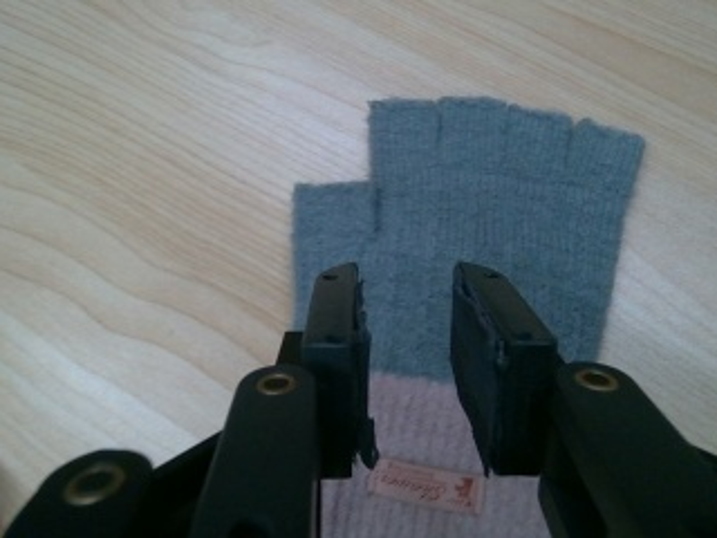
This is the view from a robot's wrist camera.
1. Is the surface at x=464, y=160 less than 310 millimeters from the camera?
Yes.
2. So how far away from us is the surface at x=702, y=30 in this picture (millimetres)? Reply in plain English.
It's about 175 millimeters away.
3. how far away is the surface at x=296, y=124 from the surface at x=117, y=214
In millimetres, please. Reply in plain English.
~76 millimeters
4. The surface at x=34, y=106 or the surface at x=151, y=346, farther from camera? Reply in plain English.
I think the surface at x=34, y=106.
